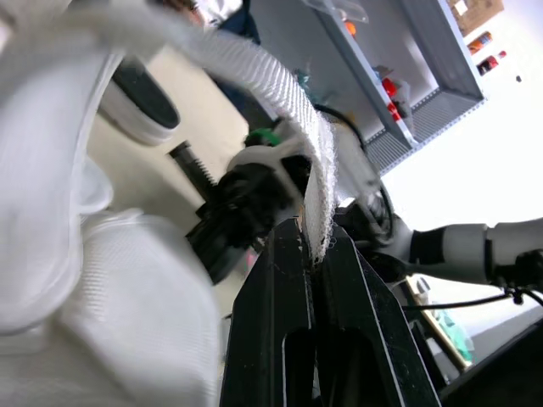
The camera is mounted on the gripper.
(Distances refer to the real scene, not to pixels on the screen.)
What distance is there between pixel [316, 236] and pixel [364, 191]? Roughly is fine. Pixel [316, 236] and pixel [364, 191] are 12 centimeters apart.
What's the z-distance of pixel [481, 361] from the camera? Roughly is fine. In this image, the depth of pixel [481, 361] is roughly 28 centimeters.
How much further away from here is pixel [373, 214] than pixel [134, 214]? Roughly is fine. The difference in camera distance, pixel [373, 214] minus pixel [134, 214], is 5 centimeters.
